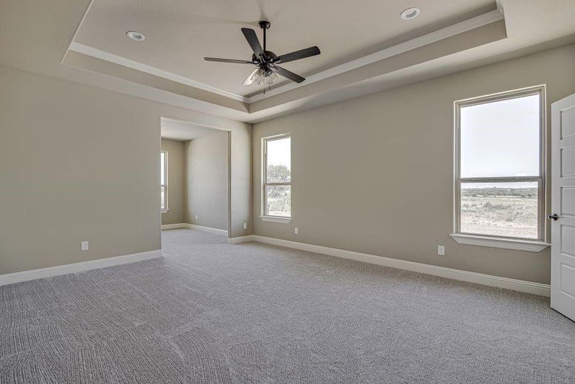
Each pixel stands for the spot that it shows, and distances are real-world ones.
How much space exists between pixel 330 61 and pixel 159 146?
10.3ft

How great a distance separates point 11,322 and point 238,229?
13.0 feet

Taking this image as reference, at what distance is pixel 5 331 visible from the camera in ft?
7.57

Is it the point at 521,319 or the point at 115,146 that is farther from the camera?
the point at 115,146

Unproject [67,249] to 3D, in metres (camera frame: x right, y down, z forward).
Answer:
(-3.04, 0.79, 3.92)

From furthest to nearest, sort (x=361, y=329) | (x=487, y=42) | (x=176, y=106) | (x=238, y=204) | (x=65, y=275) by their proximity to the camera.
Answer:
(x=238, y=204), (x=176, y=106), (x=65, y=275), (x=487, y=42), (x=361, y=329)

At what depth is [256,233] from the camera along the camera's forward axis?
6.39 meters

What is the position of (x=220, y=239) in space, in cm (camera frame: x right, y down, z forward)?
(-157, 110, 664)

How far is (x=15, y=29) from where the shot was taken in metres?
2.65

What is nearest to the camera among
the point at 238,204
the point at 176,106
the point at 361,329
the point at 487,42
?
the point at 361,329

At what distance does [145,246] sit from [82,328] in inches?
95.5

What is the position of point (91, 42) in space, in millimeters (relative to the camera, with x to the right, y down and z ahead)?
(-2334, -1773, 3363)

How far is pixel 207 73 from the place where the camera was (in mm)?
4301

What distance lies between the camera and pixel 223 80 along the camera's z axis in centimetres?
459

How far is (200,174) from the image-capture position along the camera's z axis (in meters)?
8.24

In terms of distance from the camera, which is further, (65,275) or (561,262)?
(65,275)

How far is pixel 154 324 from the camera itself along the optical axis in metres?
2.44

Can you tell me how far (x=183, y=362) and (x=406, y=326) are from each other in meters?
1.80

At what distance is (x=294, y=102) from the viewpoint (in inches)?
191

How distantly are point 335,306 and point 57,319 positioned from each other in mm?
2546

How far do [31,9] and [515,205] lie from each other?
17.0ft

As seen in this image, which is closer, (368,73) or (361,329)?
(361,329)

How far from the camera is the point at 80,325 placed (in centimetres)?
242
